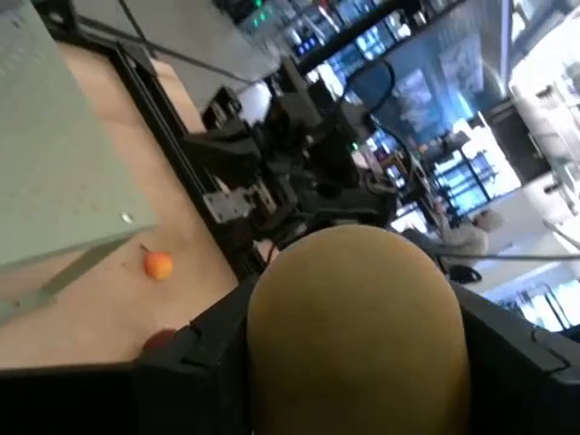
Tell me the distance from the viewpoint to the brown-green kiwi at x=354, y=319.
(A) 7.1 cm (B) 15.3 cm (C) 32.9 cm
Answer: A
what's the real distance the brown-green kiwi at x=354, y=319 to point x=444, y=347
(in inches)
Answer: 0.7 in
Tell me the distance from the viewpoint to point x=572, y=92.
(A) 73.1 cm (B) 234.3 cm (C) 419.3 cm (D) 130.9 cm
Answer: C
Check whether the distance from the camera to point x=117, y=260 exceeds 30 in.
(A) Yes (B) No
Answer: B
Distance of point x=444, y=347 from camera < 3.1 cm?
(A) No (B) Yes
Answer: A
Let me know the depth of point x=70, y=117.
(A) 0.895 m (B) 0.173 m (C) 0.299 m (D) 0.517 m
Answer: C
